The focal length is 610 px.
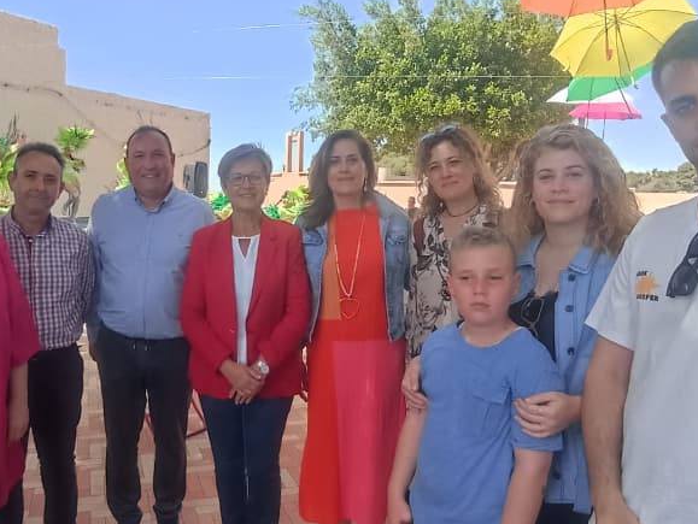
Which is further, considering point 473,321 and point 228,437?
point 228,437

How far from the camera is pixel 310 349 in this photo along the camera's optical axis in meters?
2.75

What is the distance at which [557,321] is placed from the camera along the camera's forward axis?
183cm

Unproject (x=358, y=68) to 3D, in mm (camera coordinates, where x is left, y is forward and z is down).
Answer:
(-183, 17503, -5547)

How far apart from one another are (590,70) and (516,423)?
5926 mm

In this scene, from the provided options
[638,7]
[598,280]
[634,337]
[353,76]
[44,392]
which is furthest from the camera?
[353,76]

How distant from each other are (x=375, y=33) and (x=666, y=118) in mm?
17099

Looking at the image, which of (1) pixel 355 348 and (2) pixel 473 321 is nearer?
(2) pixel 473 321

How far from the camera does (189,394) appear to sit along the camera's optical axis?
2.84m

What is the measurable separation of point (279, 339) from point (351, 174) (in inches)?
29.9

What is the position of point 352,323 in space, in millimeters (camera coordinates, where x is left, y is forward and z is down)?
(-1, 2611, 261)

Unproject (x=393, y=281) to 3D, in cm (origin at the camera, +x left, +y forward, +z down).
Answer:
(-17, 265, 8)

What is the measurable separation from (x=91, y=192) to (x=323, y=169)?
62.9ft

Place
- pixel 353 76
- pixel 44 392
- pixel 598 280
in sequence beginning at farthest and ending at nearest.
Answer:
pixel 353 76, pixel 44 392, pixel 598 280

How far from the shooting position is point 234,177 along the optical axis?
8.36ft

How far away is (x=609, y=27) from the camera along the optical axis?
6605mm

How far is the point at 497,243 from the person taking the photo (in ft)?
5.70

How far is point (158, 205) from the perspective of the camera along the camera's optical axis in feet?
9.04

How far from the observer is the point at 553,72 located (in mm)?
17332

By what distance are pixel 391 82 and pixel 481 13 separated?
3.08m

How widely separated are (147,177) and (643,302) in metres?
2.02

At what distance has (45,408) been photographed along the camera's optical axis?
2.56 m
